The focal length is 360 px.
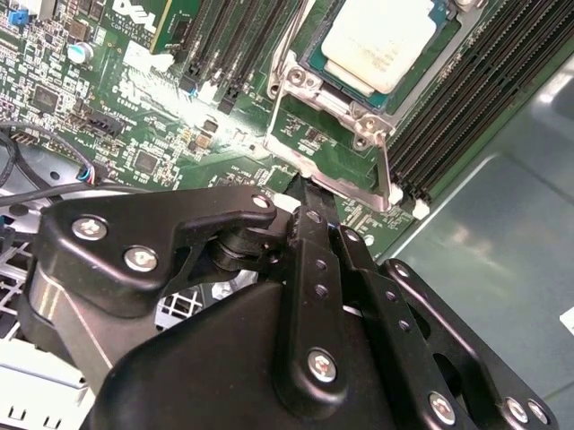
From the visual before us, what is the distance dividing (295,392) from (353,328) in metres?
0.033

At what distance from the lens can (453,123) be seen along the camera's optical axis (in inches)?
7.61

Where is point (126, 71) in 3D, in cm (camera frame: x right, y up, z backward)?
(-8.0, 7.2, -17.9)

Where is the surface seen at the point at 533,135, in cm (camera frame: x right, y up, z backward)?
(12.6, 4.0, -17.9)

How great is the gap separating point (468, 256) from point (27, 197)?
9.43 inches

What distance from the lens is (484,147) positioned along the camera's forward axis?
8.00 inches

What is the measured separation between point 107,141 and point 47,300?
0.152 m

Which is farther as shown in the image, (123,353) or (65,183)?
(65,183)

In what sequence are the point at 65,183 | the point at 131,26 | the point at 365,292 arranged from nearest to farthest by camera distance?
the point at 365,292 → the point at 131,26 → the point at 65,183

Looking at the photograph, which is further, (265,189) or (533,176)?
(265,189)

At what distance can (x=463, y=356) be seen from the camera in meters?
0.094

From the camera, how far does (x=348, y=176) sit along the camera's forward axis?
0.212m

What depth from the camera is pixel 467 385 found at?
8.9cm

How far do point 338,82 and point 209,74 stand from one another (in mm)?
64

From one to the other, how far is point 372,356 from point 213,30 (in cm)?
15.6

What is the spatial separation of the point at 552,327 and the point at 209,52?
0.611 feet

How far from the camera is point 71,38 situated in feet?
0.557

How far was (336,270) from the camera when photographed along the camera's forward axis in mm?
95

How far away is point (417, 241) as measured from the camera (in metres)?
0.223

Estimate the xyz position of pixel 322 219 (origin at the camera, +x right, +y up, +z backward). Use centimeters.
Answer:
(1.3, -0.2, -12.8)

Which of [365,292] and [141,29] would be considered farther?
[141,29]

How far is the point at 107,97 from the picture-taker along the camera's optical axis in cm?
18.6

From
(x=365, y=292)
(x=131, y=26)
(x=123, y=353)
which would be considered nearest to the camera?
(x=123, y=353)
